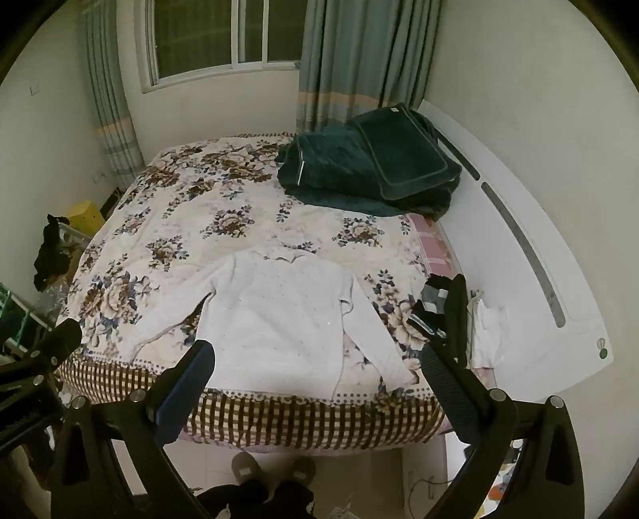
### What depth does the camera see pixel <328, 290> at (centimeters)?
64 cm

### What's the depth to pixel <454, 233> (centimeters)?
82 cm

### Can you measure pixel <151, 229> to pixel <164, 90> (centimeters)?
107 cm

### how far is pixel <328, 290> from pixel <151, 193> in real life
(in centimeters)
88 cm

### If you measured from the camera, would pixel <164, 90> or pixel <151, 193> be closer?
Pixel <151, 193>

